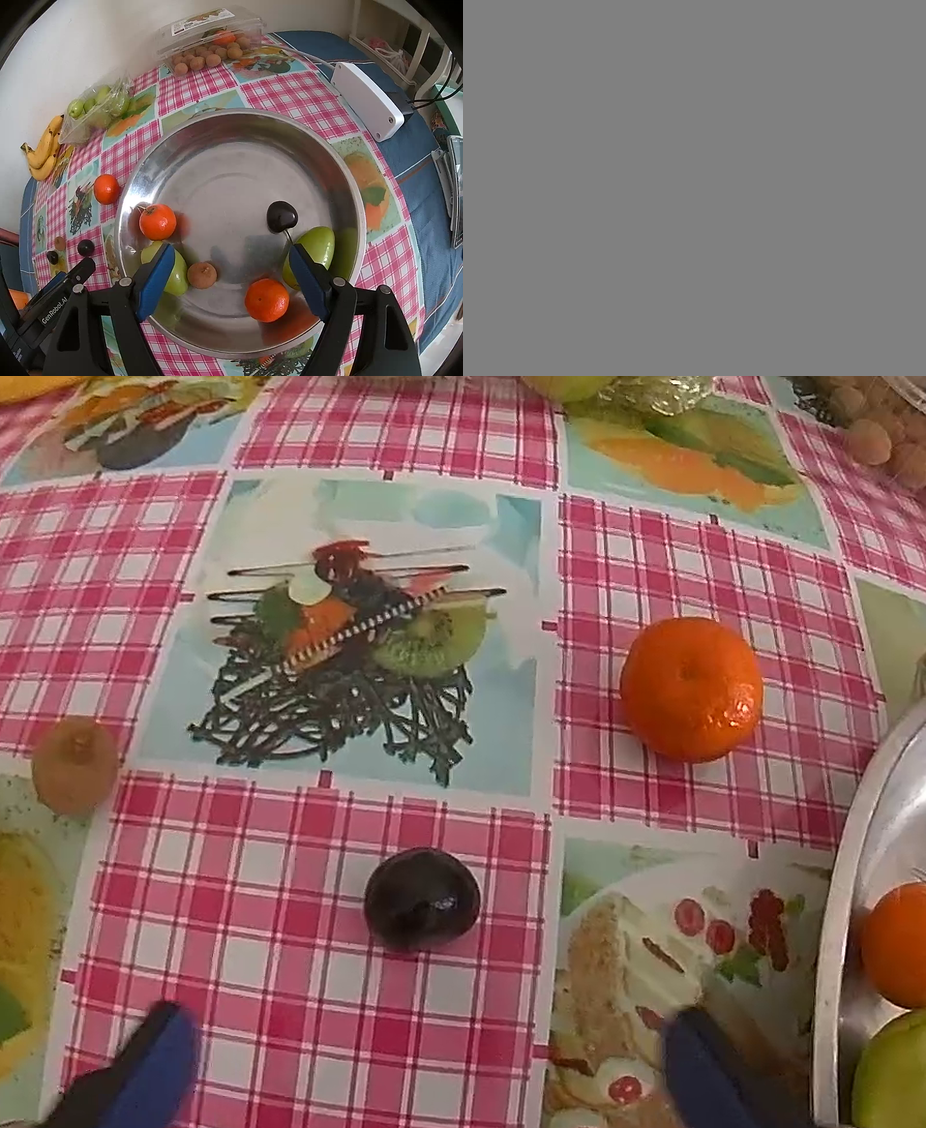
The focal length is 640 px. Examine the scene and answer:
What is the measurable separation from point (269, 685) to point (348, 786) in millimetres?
41

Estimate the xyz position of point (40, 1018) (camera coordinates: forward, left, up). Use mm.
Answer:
(133, 115, -69)

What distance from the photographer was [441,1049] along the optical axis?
5.57 inches

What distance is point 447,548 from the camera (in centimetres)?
20.5

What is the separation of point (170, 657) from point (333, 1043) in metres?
0.124

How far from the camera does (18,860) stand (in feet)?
0.495

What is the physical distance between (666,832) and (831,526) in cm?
17.1

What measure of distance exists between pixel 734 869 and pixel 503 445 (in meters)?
0.175

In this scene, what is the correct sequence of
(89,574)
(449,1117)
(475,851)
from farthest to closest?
1. (89,574)
2. (475,851)
3. (449,1117)

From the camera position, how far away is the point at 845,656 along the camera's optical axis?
0.667 ft

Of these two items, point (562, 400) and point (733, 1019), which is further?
point (562, 400)

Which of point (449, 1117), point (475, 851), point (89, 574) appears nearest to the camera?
point (449, 1117)

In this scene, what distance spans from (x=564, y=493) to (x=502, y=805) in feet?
0.409

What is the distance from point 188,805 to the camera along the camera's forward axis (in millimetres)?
162

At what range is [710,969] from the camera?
15.4 centimetres

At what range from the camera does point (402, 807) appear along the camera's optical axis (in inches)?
6.55

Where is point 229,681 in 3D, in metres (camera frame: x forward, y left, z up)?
(0.180, 0.069, 0.022)

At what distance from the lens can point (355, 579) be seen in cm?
19.8

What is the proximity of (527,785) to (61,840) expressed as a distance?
13.4cm

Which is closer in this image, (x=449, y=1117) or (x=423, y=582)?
(x=449, y=1117)

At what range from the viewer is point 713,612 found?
0.668 ft

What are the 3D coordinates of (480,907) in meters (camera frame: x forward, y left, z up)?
(0.157, -0.005, -0.039)

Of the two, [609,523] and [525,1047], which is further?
[609,523]
